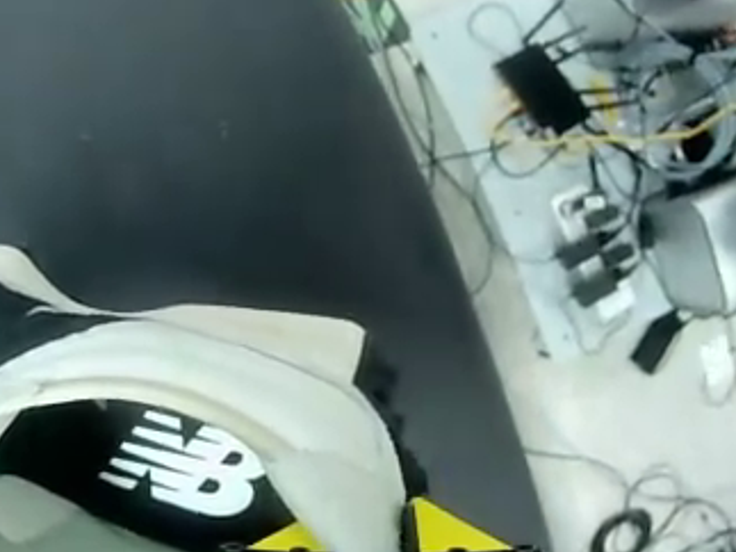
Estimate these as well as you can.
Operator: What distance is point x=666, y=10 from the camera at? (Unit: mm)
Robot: ~689 millimetres
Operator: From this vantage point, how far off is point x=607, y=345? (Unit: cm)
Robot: ~104.2 centimetres
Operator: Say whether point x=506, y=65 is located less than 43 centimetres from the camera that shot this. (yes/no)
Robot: no
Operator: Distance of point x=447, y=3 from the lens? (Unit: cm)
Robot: ~103.0 centimetres
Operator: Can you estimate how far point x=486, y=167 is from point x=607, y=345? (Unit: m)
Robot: ~0.516 metres
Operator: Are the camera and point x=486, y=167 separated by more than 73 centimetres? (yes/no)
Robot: yes
